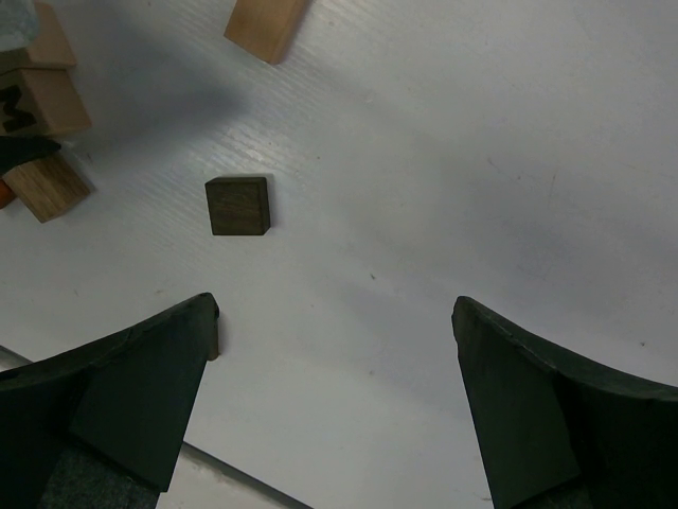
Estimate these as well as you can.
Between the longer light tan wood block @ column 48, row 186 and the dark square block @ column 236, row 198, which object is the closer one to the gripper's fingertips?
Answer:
The dark square block
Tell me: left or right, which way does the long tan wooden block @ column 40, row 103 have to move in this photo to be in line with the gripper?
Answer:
Right
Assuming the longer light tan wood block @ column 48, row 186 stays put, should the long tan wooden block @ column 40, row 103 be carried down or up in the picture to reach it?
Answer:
Down
